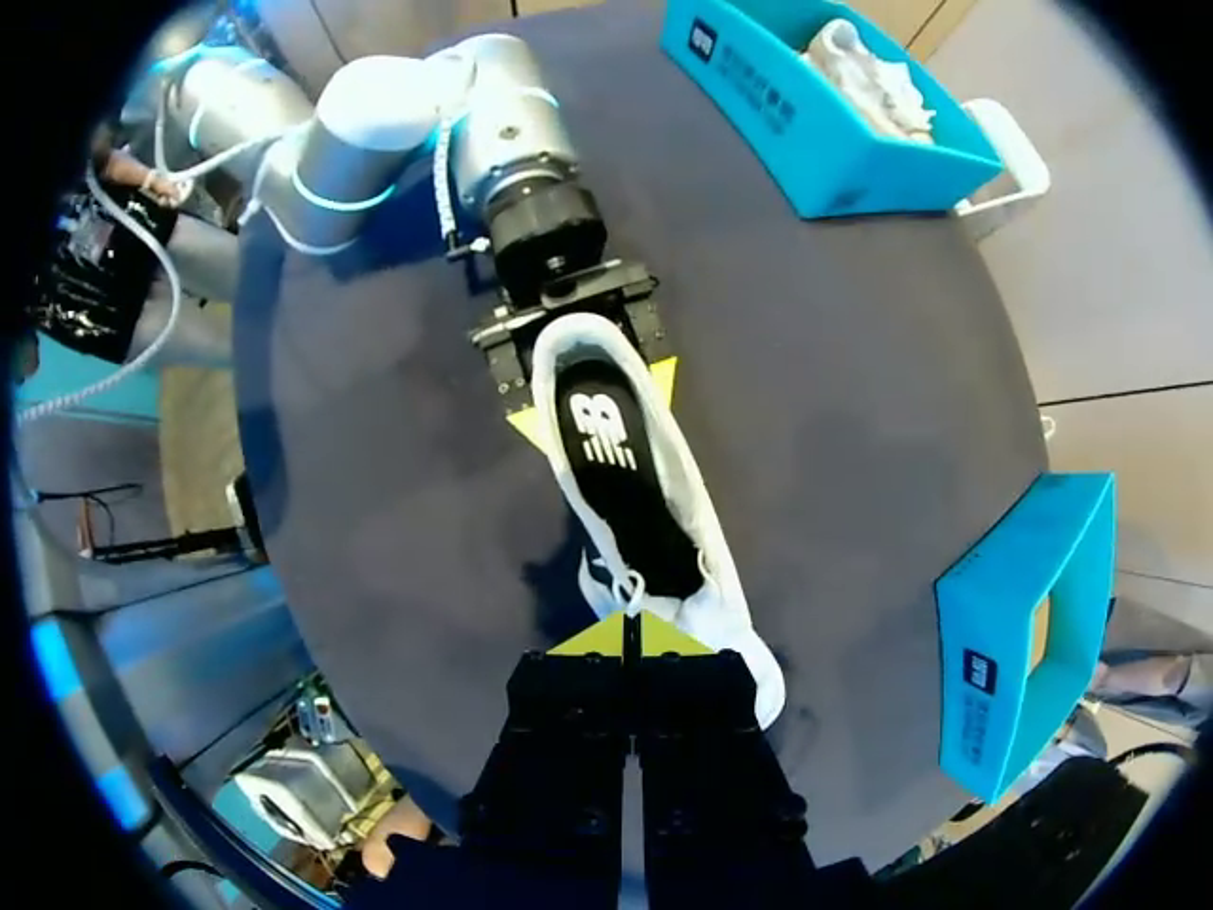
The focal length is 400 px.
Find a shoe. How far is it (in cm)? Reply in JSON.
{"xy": [626, 469], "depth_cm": 27.1}
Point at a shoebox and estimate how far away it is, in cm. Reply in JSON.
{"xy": [823, 188], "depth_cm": 27.4}
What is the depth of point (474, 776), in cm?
29.3
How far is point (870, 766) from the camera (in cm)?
32.8
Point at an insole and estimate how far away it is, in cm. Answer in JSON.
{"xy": [599, 418], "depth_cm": 26.6}
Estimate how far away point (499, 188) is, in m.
0.204
